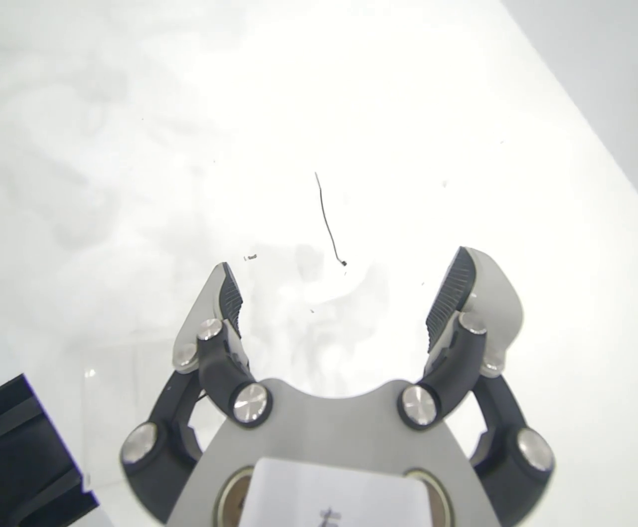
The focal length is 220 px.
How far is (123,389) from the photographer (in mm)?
193

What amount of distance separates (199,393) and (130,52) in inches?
12.69

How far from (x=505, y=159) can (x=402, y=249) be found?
15.0cm

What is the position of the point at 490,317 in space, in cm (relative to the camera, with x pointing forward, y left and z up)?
(7.7, -5.3, -2.5)

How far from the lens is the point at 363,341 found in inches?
8.31

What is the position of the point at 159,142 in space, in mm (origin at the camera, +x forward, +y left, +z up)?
(214, 172, 100)

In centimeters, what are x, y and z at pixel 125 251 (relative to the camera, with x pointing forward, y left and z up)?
(20.4, 19.5, -0.5)

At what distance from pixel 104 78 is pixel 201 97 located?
0.304 feet

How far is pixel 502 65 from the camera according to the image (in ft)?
0.803

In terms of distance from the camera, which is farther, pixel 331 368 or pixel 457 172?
pixel 457 172

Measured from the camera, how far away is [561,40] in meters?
0.253

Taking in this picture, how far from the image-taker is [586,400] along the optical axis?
0.219m

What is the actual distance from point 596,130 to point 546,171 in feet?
0.266

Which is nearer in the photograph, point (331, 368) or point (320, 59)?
point (331, 368)

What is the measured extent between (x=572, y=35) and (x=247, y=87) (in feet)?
1.229

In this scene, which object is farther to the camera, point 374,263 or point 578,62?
point 578,62

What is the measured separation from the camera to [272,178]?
219mm

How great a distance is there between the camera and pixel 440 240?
0.225m

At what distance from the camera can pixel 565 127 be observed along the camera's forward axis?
0.243m

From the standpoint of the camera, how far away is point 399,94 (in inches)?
9.26

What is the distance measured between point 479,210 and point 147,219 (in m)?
0.327
